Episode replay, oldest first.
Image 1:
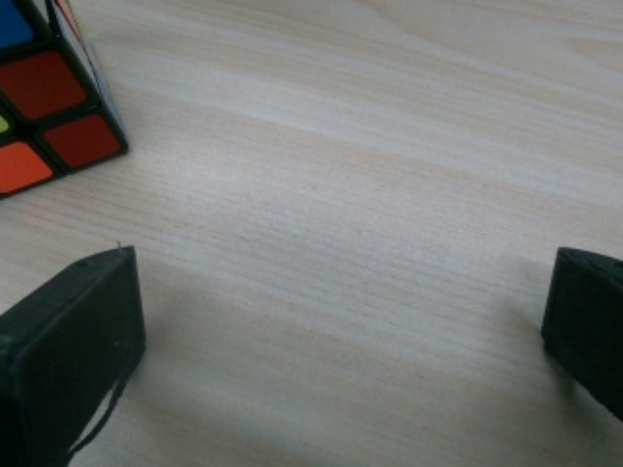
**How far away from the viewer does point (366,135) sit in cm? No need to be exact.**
13

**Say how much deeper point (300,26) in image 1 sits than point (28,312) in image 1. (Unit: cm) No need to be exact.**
9

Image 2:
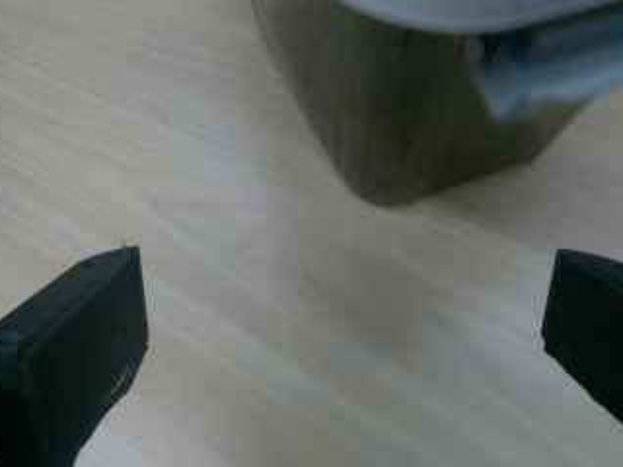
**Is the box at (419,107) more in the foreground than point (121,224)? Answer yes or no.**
Yes.

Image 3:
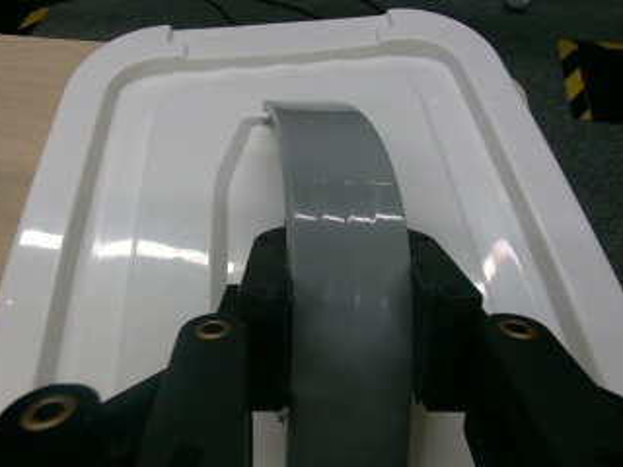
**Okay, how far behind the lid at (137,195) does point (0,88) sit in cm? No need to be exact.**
14

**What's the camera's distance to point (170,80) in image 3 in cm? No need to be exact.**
24

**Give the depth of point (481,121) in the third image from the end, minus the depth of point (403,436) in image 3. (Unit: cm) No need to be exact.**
4

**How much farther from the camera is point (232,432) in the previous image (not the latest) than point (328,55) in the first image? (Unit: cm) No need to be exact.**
3

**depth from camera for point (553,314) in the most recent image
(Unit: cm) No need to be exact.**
17

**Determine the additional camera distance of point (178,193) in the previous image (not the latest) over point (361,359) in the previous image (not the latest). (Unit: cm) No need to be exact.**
4

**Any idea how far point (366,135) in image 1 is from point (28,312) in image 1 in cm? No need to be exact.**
10

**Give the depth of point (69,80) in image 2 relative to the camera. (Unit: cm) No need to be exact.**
28

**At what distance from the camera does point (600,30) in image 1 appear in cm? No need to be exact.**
15

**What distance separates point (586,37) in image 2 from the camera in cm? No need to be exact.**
13

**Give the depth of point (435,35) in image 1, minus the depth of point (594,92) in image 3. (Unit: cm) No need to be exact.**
-110

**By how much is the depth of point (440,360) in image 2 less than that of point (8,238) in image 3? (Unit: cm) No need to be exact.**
8

